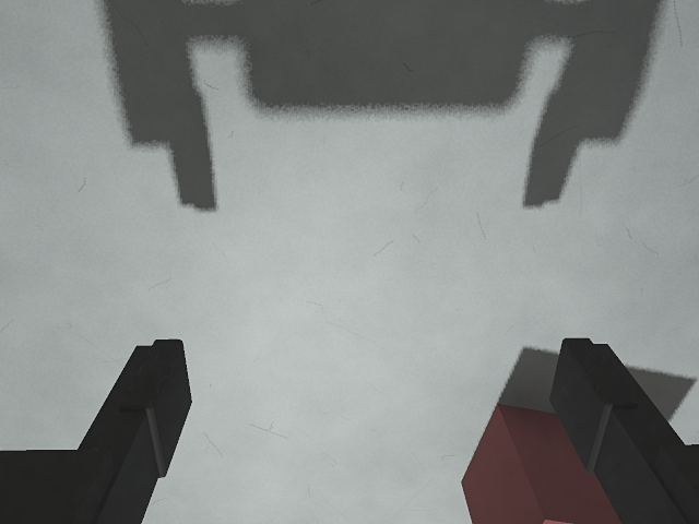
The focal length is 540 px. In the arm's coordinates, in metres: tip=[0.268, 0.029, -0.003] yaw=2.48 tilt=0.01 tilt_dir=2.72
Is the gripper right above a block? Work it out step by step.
Block: pixel (531, 474)
Spot straight below the gripper: (361, 270)
Offset right in the image ≈ 0.064 m
Offset up in the image ≈ -0.067 m
Image right, in the arm's axes = (cos(yaw), sin(yaw)) = (cos(2.48), sin(2.48)) = (-0.789, 0.614)
Image up, in the arm's axes = (-sin(yaw), cos(yaw)) = (-0.614, -0.789)
Move = offset right · image right + offset up · image up = 0.064 · (-0.789, 0.614) + (-0.067) · (-0.614, -0.789) = (-0.009, 0.092) m
New position = tip + move = (0.268, 0.029) + (-0.009, 0.092) = (0.259, 0.121) m
Distance to move = √((-0.009)² + 0.092²) = 0.092 m
Lined up (within 0.02 m)? 0.092 ≥ 0.02, so no
